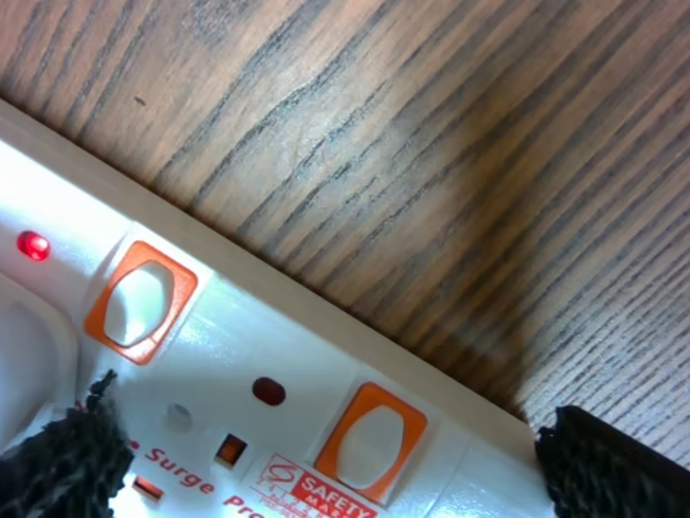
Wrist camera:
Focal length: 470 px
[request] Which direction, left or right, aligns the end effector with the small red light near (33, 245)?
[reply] left
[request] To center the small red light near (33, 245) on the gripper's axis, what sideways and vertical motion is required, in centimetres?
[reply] Go 6.0 centimetres to the left and 3.6 centimetres up.
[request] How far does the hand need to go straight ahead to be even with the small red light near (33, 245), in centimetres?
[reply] Still 1.0 centimetres.
